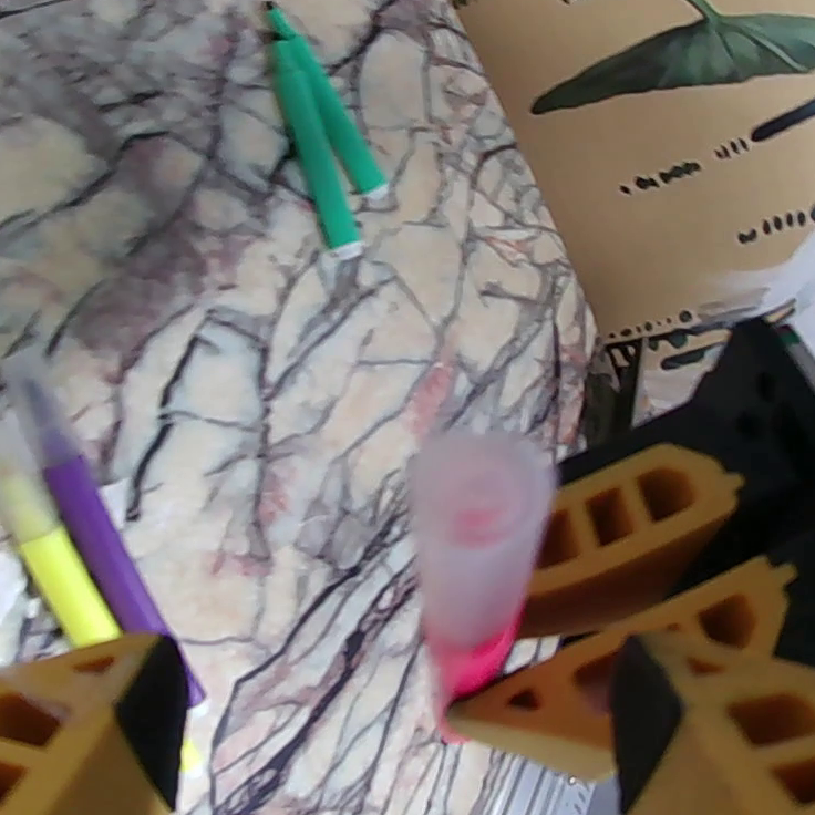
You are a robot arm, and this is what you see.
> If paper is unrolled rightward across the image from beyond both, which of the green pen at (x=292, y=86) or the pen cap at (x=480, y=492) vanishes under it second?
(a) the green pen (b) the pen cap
(b) the pen cap
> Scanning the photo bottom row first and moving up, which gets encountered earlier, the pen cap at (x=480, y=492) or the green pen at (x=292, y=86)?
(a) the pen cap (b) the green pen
(a) the pen cap
